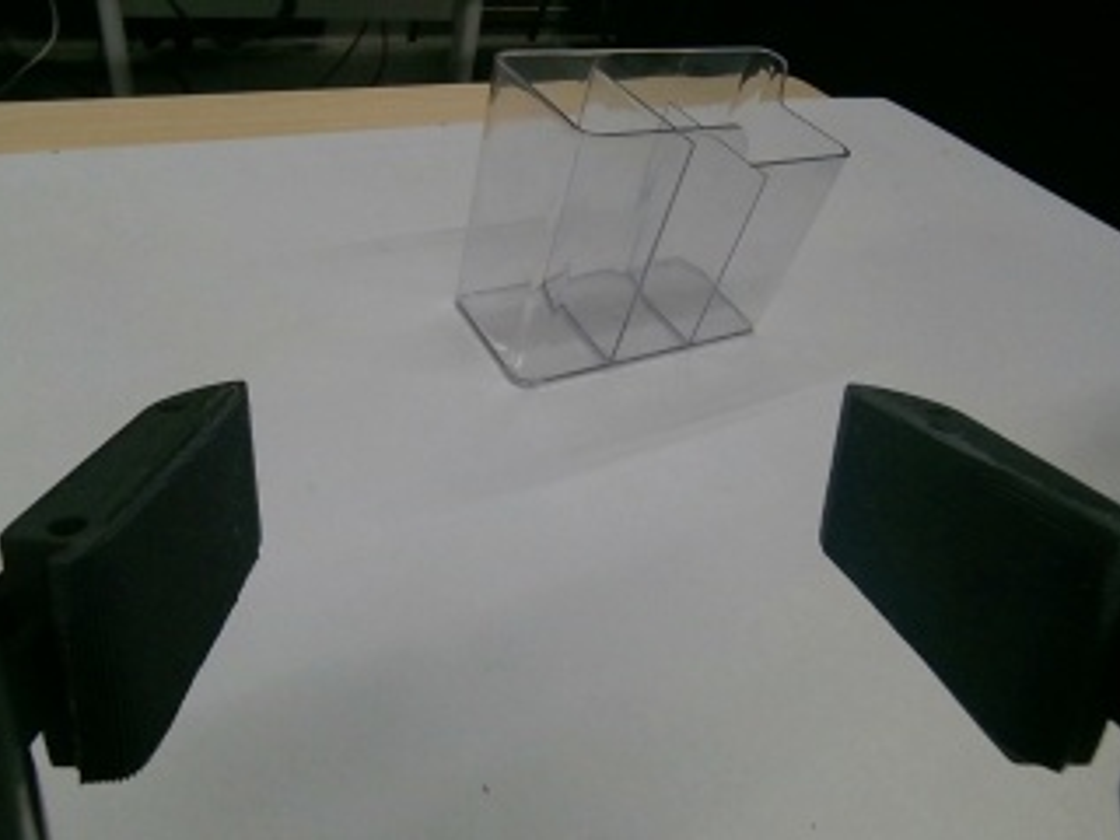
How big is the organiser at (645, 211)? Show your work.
Real size ≈ 13.4 cm
Edges: (469, 218), (815, 212)
Size in the image = √((815 - 469)² + (218 - 212)²) = 346 px
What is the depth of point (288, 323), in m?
0.29
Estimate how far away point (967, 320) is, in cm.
38.0
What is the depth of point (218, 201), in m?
0.34
